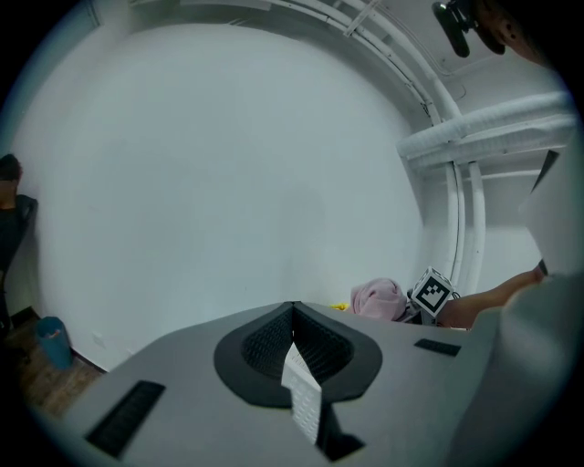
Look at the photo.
How far is the spot at 317,162 from me, looking through this camera? A rough figure will do. Use a full sentence.
The camera's distance to the spot at 317,162 comes out to 56 centimetres.
Identify whichever of the spot at 371,251 and the spot at 315,233 lies farther from the camera. Answer in a sentence.
Of the spot at 371,251 and the spot at 315,233, the one sitting further away is the spot at 371,251.
Please determine whether the spot at 318,301 is closer to the camera than the spot at 270,150. (Y/N)
N
What depth does the camera see the spot at 193,252 at? A rough figure will do. Answer in a sentence.
From where the picture was taken, the spot at 193,252 is about 41 centimetres away.
What is the depth value of the spot at 297,267? A rough figure will do. Answer in a sentence.
Measured from the camera, the spot at 297,267 is 54 centimetres away.
